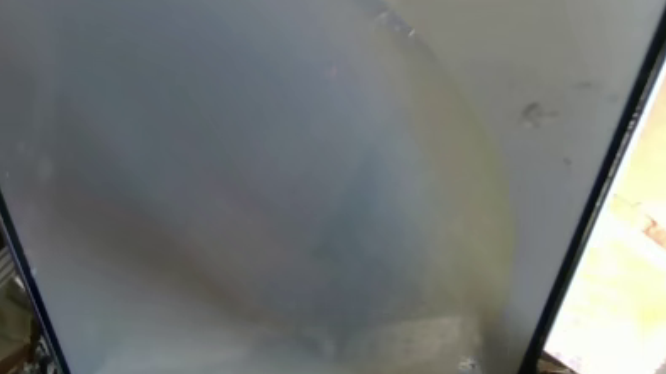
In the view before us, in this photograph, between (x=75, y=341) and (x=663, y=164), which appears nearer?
(x=75, y=341)

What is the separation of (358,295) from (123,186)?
34mm

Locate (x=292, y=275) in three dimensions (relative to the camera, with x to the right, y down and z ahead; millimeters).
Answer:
(-6, 12, 73)

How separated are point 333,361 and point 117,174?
0.04m

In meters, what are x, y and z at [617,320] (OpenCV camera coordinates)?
(0.580, 0.274, 1.162)

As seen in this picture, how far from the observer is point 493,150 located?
6.4 centimetres

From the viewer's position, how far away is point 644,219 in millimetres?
1017

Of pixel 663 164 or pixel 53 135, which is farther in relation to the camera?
pixel 663 164

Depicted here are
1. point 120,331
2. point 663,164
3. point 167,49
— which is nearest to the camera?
point 167,49

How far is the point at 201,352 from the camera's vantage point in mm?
81

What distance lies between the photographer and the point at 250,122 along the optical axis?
0.06 m

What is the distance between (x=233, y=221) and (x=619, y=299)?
1230mm

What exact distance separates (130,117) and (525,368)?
0.07 meters

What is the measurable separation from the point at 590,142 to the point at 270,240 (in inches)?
1.56

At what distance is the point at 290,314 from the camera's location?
0.08 meters

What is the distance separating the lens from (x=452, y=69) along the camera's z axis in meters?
0.06

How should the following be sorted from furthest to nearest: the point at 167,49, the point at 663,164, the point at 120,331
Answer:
the point at 663,164 → the point at 120,331 → the point at 167,49

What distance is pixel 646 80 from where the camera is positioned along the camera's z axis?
0.198 feet

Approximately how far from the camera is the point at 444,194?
0.221 ft

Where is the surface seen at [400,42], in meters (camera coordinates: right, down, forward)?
(0.007, -0.015, 0.058)

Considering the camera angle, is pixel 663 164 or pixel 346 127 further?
pixel 663 164

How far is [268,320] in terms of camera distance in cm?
7.8
